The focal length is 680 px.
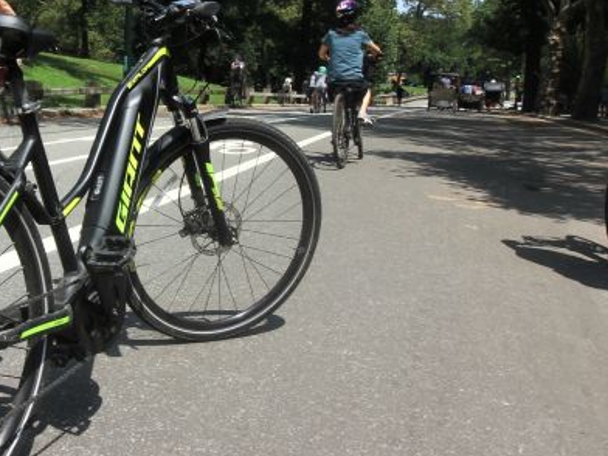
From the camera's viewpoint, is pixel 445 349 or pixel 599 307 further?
pixel 599 307

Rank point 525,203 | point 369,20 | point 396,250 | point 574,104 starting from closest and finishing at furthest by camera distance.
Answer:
point 396,250 → point 525,203 → point 574,104 → point 369,20

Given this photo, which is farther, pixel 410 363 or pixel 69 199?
pixel 410 363

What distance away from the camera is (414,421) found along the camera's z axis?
247 cm

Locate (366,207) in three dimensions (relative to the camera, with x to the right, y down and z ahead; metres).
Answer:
(0.49, -0.20, 6.10)

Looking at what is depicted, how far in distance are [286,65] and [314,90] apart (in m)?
22.4

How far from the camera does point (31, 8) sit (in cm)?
3632

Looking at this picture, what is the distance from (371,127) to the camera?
49.7 feet

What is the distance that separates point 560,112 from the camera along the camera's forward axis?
98.6ft

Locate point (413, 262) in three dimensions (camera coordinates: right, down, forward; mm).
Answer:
(628, 196, 4454)

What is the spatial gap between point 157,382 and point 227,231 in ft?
2.41

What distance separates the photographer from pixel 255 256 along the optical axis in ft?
11.1

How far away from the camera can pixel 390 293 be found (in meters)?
3.78

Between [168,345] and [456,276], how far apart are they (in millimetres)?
2019

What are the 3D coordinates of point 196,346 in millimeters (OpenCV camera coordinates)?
(-464, 489, 2850)

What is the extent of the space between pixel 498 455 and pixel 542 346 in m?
1.07

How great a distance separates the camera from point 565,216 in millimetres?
6402

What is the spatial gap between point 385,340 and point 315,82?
1795 centimetres

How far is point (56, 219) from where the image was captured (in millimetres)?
1894

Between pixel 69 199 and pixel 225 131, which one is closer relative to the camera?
pixel 69 199

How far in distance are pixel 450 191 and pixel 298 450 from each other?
5.40 m

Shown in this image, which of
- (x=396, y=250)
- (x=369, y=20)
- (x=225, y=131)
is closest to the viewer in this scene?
(x=225, y=131)

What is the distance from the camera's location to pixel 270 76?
148ft
